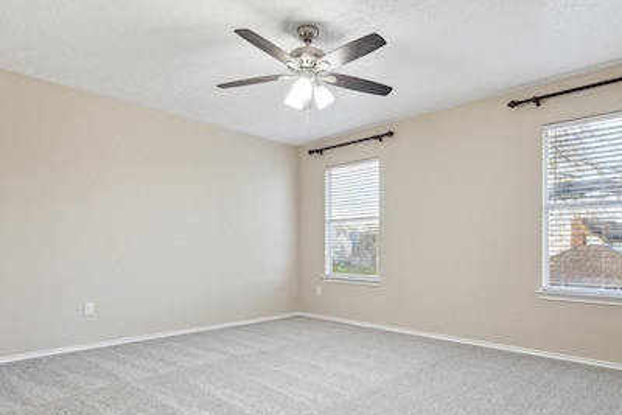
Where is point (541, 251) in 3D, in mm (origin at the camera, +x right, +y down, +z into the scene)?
(2157, 416, 3902)

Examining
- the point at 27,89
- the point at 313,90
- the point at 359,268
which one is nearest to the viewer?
the point at 313,90

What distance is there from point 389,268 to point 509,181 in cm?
171

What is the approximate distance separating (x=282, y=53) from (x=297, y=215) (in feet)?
12.1

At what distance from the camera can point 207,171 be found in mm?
5332

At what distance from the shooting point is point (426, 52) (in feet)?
11.2

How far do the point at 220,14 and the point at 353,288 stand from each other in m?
3.66

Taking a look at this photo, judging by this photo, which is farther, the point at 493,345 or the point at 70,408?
the point at 493,345

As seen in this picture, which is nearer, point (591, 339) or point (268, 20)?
point (268, 20)

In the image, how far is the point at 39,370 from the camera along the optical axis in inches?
135

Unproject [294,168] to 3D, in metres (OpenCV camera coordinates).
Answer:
(-0.23, -0.55, 6.38)

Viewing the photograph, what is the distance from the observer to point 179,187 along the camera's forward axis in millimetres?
5043

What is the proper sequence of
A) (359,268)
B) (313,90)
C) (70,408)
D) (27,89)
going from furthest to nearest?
1. (359,268)
2. (27,89)
3. (313,90)
4. (70,408)

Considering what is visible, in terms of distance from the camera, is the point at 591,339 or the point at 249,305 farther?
the point at 249,305

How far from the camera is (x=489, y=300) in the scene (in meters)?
4.21

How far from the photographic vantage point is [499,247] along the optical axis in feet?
13.7

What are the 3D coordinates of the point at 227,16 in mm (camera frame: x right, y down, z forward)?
(-537, -1235, 2937)

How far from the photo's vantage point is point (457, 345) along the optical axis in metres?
4.21

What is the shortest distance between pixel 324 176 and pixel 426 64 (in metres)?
2.63

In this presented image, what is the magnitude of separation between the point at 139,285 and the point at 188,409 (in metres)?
2.32

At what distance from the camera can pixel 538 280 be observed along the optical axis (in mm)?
3902

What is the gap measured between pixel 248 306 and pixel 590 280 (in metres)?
3.88

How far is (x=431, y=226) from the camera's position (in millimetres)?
4748
